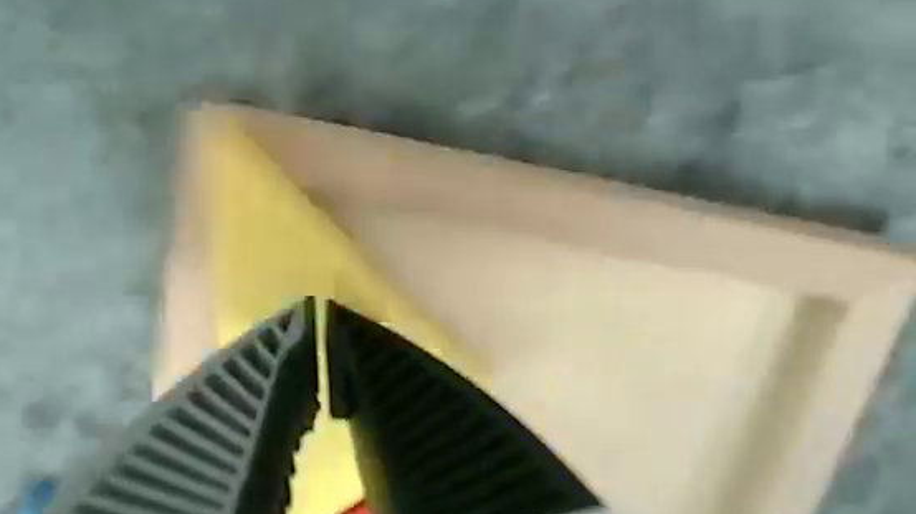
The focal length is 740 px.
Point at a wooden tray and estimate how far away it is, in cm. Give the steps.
Position in the image: (693, 347)
Edge pixels: (190, 137), (843, 446)
Apparent size = √((843 - 190)² + (446 - 137)²) = 722 px
Actual size ≈ 13.4 cm
Depth = focal length × actual size / apparent size = 740 × 13.4 / 722 = 13.7 cm
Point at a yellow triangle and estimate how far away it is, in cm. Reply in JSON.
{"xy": [278, 217], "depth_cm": 13.0}
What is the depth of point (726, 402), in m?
0.141
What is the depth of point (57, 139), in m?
0.132
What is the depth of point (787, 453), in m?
0.141
